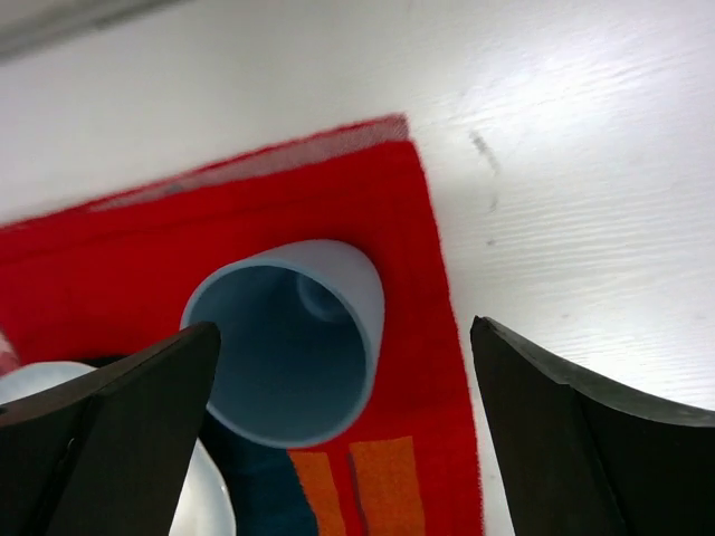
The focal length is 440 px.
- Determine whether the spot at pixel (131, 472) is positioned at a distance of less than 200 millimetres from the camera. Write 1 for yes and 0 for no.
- 1
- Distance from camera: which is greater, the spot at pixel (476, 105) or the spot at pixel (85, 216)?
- the spot at pixel (85, 216)
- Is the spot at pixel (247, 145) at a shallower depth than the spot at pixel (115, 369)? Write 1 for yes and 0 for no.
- 0
